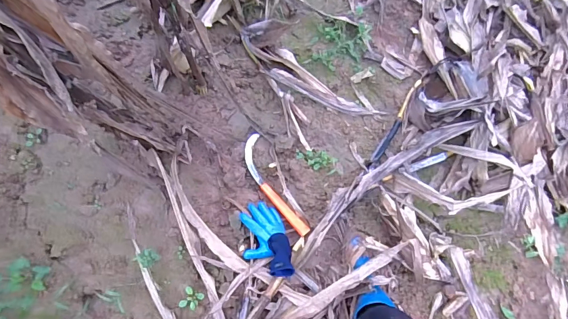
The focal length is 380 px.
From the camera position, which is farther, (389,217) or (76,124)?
(389,217)

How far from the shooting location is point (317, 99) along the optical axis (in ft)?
4.19

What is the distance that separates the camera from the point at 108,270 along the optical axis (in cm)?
115.9

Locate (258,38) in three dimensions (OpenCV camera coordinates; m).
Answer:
(-0.084, -0.402, 1.250)

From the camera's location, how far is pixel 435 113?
47.79 inches

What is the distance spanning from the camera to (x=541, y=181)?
1155 mm

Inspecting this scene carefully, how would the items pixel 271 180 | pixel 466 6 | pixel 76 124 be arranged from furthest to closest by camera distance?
1. pixel 466 6
2. pixel 271 180
3. pixel 76 124

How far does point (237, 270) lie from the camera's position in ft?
3.50

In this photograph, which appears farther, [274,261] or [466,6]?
[466,6]

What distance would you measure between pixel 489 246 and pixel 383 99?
1.862 ft

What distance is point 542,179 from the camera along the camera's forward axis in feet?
3.79

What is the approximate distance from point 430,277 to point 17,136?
4.616 feet

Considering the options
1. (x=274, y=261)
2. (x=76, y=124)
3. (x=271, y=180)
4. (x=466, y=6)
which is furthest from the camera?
(x=466, y=6)

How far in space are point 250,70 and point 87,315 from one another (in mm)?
946

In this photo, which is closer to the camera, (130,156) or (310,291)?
(310,291)

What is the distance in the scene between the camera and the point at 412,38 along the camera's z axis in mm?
1348

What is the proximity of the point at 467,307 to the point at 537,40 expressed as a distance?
89.7 centimetres

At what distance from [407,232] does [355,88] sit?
1.788ft

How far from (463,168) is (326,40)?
0.62 meters

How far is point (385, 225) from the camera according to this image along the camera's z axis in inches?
45.57

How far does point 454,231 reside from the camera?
1.17m

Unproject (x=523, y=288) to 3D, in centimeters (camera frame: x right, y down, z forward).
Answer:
(71.3, 38.3, 112.3)

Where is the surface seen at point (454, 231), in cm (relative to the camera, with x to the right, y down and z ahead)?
(52.8, 22.4, 117.3)
